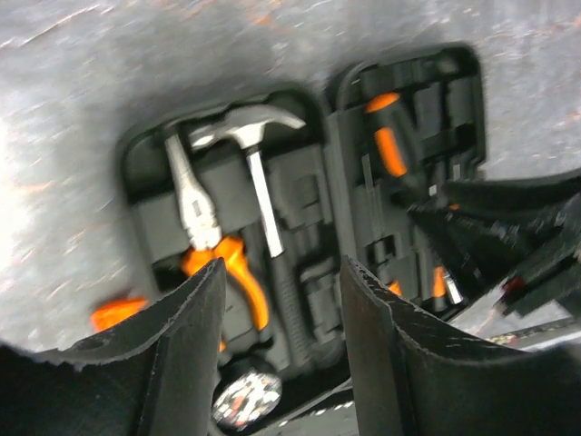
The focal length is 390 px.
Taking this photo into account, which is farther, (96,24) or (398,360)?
(96,24)

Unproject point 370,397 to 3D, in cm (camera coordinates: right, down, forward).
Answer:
(1.9, 4.3, 9.3)

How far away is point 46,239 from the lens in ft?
0.76

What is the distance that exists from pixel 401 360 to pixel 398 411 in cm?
1.1

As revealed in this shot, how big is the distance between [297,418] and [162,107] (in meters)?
0.29

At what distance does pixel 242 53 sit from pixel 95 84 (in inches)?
3.64

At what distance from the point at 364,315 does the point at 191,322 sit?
0.140 feet

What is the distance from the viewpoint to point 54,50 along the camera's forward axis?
0.21 m

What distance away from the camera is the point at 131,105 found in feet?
0.77

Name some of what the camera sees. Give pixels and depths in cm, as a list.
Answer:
- hammer [253, 154]: 25.1 cm

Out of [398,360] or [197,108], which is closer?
[398,360]

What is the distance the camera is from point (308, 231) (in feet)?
0.97

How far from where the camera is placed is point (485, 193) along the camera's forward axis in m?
0.28

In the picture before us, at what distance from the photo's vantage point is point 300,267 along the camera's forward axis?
0.30 metres

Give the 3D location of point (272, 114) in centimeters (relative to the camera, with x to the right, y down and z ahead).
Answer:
(-1.1, -6.5, 25.0)

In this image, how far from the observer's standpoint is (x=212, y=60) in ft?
0.82

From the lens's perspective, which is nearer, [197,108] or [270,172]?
[197,108]

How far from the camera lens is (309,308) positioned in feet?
1.02
